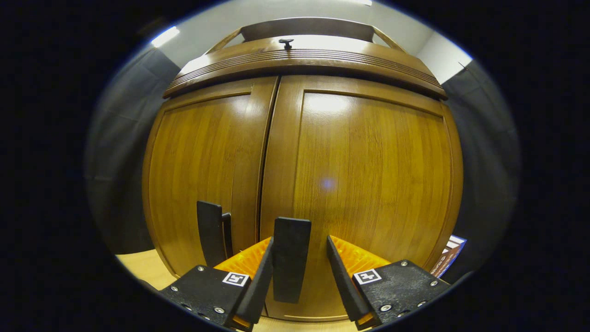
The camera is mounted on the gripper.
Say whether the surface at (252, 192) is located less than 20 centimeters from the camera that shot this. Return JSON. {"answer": true}
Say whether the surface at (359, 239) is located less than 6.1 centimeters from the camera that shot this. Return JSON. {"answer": false}
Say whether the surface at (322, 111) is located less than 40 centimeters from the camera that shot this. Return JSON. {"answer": true}
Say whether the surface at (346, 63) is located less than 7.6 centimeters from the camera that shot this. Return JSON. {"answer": false}
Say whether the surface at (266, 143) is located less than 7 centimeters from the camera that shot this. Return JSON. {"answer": false}
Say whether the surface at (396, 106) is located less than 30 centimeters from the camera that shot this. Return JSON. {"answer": true}
